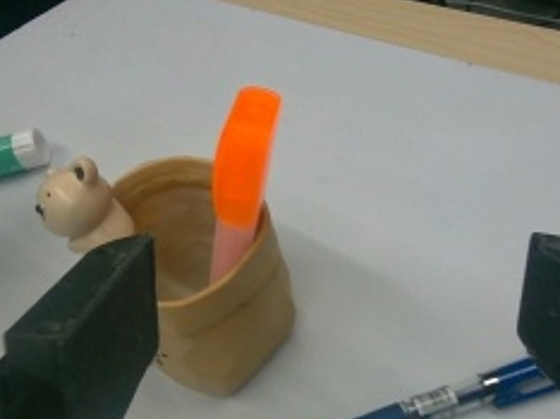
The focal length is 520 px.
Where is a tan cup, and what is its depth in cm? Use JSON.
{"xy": [223, 319], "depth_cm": 18.6}
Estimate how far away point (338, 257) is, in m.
0.267
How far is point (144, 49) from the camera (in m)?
0.433
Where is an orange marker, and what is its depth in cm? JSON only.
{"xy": [240, 156], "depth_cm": 15.3}
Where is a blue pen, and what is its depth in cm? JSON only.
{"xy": [515, 384], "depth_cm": 20.5}
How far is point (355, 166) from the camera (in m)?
0.307
